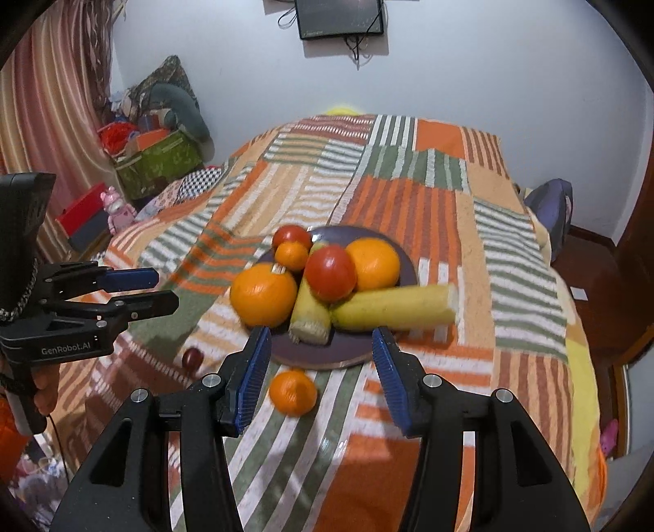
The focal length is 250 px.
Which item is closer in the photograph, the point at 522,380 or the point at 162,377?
the point at 522,380

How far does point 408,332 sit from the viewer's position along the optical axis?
0.725ft

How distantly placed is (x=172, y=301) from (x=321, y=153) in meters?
0.421

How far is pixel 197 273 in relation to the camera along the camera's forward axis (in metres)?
0.336

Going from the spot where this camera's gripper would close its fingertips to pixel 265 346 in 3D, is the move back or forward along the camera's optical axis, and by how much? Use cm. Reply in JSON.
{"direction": "back", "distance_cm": 2.3}

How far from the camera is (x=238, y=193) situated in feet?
1.370

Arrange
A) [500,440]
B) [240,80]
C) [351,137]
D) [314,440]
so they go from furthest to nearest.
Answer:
1. [240,80]
2. [351,137]
3. [314,440]
4. [500,440]

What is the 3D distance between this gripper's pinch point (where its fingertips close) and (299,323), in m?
0.085

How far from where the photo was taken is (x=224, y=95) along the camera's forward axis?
3.810 feet

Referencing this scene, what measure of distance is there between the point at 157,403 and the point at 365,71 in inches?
53.35

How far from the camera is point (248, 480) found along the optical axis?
0.450 ft

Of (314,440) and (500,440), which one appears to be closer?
(500,440)

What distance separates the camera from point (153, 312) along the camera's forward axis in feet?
0.482

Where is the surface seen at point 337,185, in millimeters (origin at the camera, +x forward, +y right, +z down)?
(423, 30, -149)

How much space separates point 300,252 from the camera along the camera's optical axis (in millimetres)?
253

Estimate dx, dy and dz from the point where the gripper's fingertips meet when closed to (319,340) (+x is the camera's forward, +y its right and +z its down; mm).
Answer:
(89, -2, 24)

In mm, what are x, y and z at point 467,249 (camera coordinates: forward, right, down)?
(285, 190, -28)

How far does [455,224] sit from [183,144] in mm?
1618

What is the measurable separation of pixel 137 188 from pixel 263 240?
1.475m

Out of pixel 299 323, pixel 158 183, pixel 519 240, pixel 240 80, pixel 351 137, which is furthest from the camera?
pixel 240 80

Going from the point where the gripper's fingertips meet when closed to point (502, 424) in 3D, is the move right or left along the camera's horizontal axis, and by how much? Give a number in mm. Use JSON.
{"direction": "right", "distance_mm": 52}

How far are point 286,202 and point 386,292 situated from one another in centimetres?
28.1

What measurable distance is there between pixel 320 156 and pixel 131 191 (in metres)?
1.495

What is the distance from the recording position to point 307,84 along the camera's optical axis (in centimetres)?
104.9

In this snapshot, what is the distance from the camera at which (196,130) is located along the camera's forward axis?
126.4cm

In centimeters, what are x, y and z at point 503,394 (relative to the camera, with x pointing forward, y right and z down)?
(6.1, 6.2, 4.1)

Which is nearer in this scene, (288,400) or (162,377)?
(288,400)
